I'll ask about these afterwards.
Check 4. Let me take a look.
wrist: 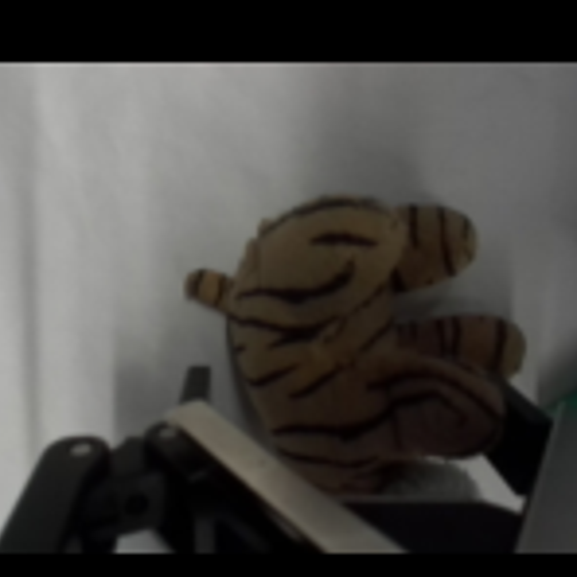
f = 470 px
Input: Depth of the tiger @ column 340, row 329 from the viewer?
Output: 122 mm
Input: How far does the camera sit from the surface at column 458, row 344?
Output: 166 mm
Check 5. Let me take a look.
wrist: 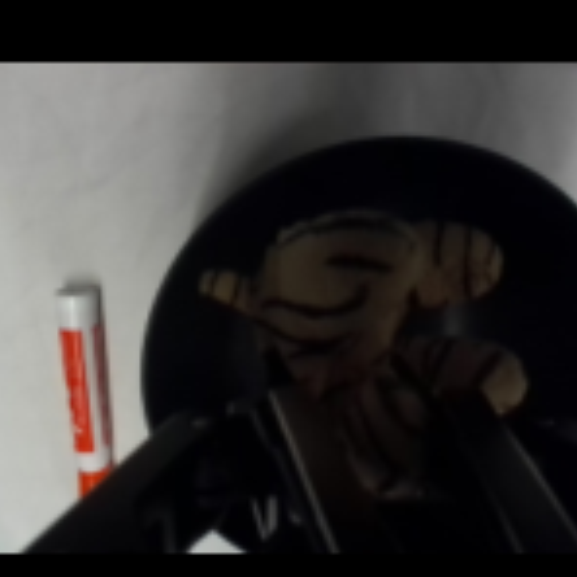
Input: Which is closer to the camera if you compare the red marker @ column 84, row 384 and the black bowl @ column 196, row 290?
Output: the black bowl
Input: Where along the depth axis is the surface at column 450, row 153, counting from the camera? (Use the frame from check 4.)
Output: 188 mm
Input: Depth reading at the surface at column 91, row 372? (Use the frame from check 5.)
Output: 213 mm
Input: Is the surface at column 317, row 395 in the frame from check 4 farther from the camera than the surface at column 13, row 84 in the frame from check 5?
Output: no
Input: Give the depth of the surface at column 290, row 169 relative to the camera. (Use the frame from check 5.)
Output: 151 mm
